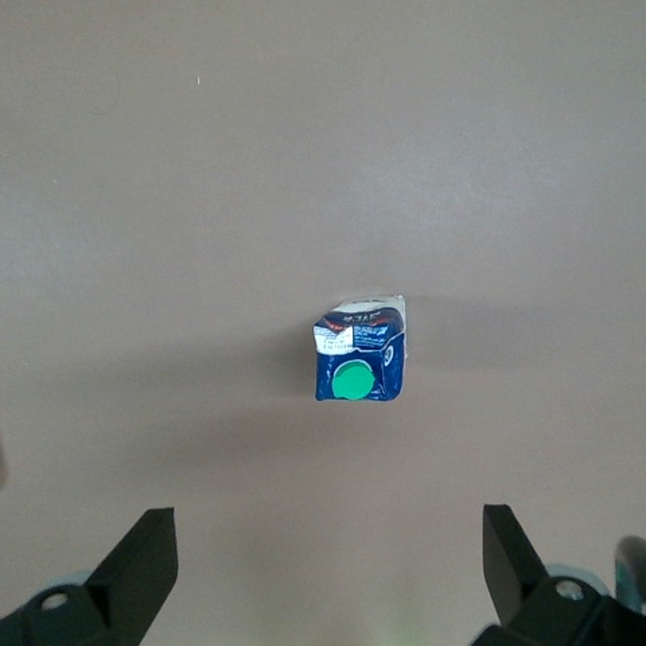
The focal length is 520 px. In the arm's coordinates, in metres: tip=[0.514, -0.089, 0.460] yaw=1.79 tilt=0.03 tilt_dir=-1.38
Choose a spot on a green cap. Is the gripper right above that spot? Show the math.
Green cap: pixel (353, 380)
Going straight down, the gripper lands at: (357, 361)
Gap right in the picture ≈ -0.003 m
Gap up in the picture ≈ -0.015 m
Picture right, in the arm's axes = (cos(yaw), sin(yaw)) = (cos(1.79), sin(1.79)) = (-0.217, 0.976)
Picture up, in the arm's axes = (-sin(yaw), cos(yaw)) = (-0.976, -0.217)
Move = gap right * picture right + gap up * picture up = -0.003 * (-0.217, 0.976) + (-0.015) * (-0.976, -0.217) = (0.015, 0.000) m
Target = tip + move = (0.514, -0.089) + (0.015, 0.000) = (0.529, -0.089) m
Distance to move = sqrt(0.015^2 + 0.000^2) = 0.015 m
Lined up (within 0.02 m)? 0.015 < 0.02, so yes
